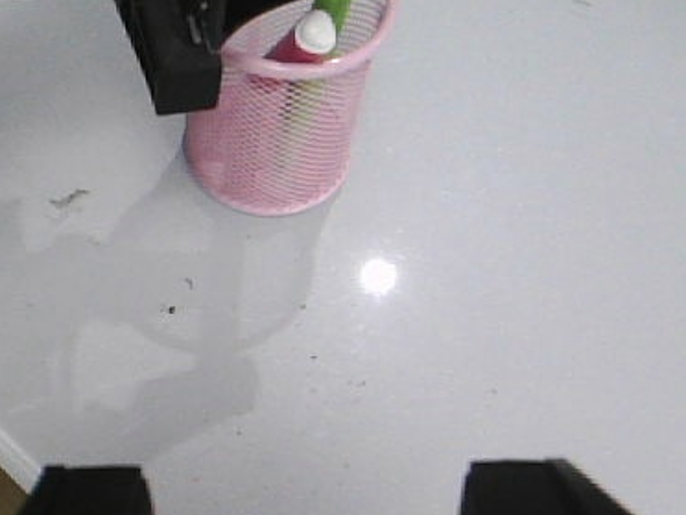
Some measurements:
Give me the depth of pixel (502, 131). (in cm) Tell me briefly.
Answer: 47.0cm.
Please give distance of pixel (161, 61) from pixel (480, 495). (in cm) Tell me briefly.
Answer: Somewhere around 18.2cm.
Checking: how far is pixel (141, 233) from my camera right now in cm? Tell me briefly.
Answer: Maybe 40.8cm.
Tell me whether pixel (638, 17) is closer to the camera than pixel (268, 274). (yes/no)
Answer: No
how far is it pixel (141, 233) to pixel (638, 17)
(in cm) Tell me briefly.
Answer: Close to 30.9cm.
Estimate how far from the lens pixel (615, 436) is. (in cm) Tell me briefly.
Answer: The depth is 38.9cm.
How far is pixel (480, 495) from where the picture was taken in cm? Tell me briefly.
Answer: The camera is 10.3cm from pixel (480, 495).
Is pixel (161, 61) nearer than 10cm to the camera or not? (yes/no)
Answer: No
